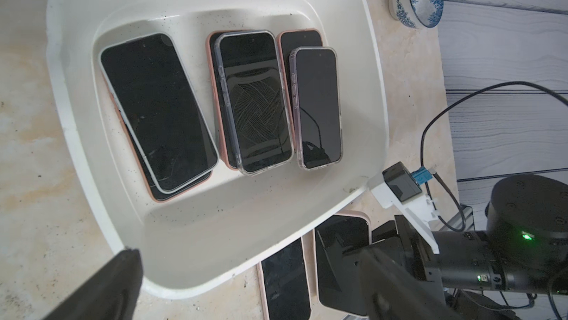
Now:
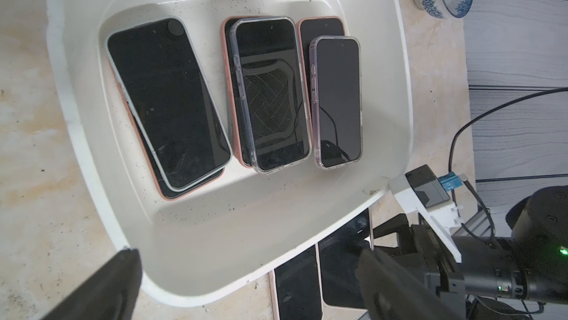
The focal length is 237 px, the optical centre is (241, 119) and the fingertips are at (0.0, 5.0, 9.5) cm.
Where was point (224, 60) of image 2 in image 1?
[210, 70]
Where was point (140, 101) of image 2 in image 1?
[132, 110]
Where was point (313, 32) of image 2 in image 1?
[292, 44]
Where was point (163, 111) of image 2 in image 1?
[153, 119]
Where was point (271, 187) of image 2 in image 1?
[258, 189]
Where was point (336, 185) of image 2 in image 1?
[319, 186]
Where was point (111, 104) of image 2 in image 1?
[104, 113]
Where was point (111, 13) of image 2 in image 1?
[104, 30]
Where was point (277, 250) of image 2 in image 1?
[262, 245]
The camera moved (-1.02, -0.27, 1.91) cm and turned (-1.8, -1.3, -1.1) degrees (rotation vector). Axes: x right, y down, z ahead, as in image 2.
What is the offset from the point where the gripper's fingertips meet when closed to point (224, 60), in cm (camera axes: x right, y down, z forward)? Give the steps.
Same point in image 1: (210, 70)
Lens distortion: small
Corrected for the turn = (210, 70) rotated by (1.8, 1.3, 1.1) degrees = (216, 62)
Disparity in x = 216 - 224 = -8 px, too small to triangulate
Estimated depth ~ 24.2 cm
Right of the camera ~ -1.7 cm
Down from the camera ~ -5.6 cm
From the fingertips = (right, down, depth) - fingertips = (-1.7, -5.6, 24.2) - (0.0, 5.0, 9.5) = (-1.7, -10.6, 14.7) cm
Would closing now pinch that exact spot? no
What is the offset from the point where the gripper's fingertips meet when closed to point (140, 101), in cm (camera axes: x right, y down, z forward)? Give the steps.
Same point in image 1: (132, 110)
Lens distortion: small
Corrected for the turn = (132, 110) rotated by (1.8, 1.3, 1.1) degrees = (139, 101)
Disparity in x = 139 - 140 = -1 px, too small to triangulate
Estimated depth ~ 21.9 cm
Right of the camera ~ -9.3 cm
Down from the camera ~ -1.5 cm
From the fingertips = (right, down, depth) - fingertips = (-9.3, -1.5, 21.9) - (0.0, 5.0, 9.5) = (-9.3, -6.5, 12.4) cm
Would closing now pinch that exact spot? no
